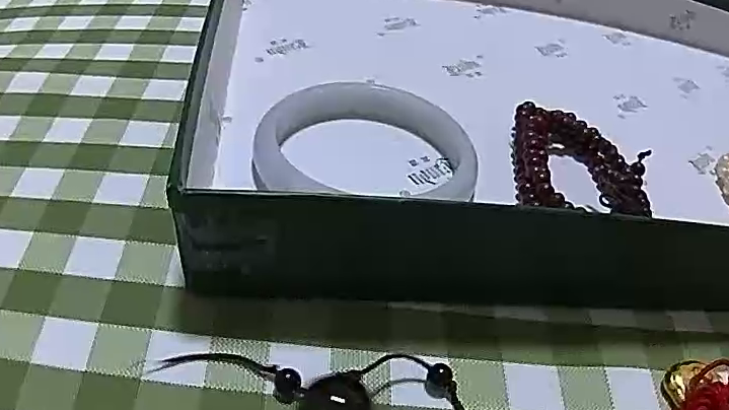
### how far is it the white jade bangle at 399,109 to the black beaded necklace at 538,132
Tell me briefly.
Roughly 4.9 cm in a straight line.

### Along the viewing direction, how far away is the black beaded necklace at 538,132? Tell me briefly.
Close to 19.9 cm.

